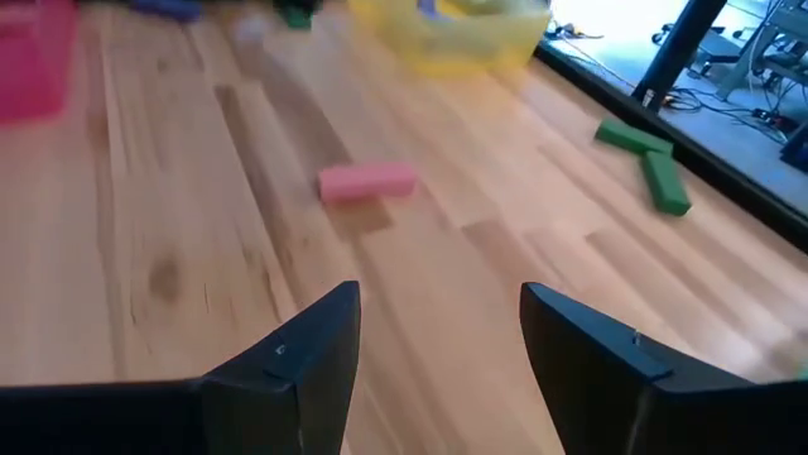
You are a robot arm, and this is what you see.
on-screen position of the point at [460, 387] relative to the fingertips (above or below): below
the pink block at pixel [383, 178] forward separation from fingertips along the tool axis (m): 0.215
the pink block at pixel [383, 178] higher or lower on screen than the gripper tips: higher
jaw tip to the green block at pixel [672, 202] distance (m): 0.333
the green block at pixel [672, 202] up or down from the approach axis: down
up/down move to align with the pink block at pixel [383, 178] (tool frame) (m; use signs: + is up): -0.020
